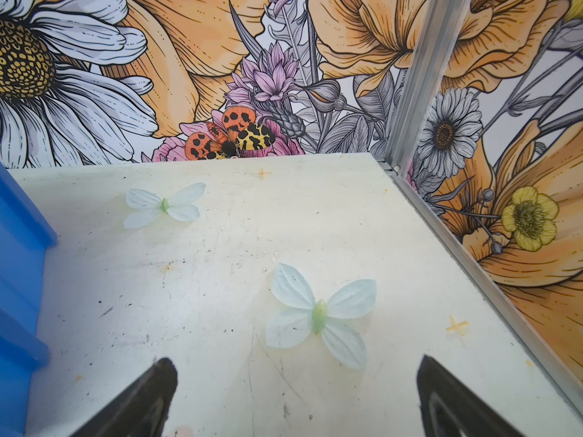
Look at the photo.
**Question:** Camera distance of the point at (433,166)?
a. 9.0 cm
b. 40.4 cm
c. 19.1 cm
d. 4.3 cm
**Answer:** b. 40.4 cm

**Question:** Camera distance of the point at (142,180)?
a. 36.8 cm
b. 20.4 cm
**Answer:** a. 36.8 cm

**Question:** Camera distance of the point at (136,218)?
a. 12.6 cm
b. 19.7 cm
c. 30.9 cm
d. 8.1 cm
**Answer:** c. 30.9 cm

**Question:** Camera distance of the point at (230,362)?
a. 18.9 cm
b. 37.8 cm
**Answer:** a. 18.9 cm

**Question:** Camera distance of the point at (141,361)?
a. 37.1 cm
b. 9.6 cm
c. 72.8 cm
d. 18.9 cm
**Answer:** d. 18.9 cm

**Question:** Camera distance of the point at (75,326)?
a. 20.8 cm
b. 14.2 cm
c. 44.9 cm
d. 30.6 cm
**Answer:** a. 20.8 cm

